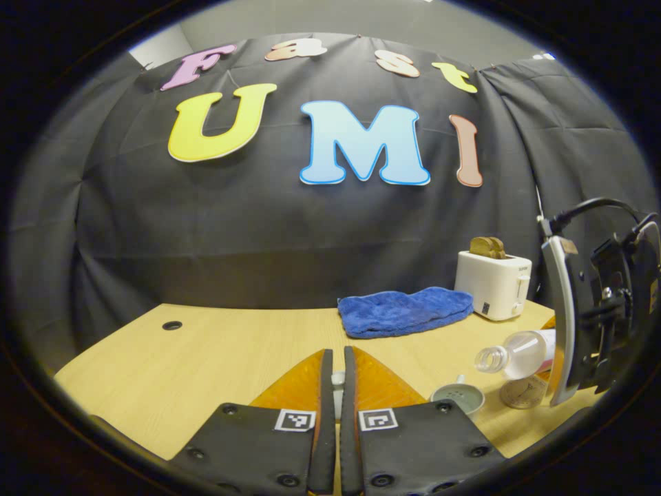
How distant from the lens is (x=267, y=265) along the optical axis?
0.61 meters

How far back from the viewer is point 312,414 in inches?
2.37

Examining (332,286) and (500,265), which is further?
(332,286)

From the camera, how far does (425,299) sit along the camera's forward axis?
60.4 cm

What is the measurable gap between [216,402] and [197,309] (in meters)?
0.46

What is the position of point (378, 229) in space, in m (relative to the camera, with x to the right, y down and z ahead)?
(0.140, -0.064, 0.634)

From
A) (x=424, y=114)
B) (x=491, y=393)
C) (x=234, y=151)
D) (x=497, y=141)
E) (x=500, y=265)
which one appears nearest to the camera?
(x=491, y=393)

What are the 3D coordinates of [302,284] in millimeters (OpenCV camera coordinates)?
(-82, 119, 630)

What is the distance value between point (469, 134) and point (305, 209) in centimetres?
76.4

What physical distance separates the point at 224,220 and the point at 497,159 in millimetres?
1094

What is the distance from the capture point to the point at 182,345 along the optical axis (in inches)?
14.71

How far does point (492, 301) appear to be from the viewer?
45.6 cm

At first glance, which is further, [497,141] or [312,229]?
[497,141]

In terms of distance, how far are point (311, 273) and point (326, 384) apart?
542 millimetres

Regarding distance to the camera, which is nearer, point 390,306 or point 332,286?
point 390,306

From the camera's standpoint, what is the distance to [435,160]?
638mm

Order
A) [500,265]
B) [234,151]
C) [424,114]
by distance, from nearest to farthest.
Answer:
1. [500,265]
2. [234,151]
3. [424,114]

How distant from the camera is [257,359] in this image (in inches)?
14.36

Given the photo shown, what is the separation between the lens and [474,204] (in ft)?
2.25

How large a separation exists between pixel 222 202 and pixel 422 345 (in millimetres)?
667

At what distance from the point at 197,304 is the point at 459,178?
104.2 cm

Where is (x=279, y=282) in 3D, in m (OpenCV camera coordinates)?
(-0.150, 0.112, 0.622)

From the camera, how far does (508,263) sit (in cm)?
42.9
